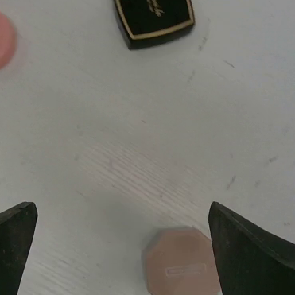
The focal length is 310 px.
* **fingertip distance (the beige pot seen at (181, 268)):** 12.3 cm
